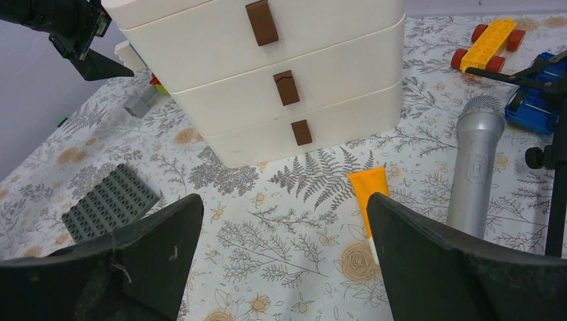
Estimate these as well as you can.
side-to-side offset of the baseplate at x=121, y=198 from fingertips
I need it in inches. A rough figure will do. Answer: About 10 inches left, I think.
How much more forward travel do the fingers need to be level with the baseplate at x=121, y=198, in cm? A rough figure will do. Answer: That'd be 17 centimeters.
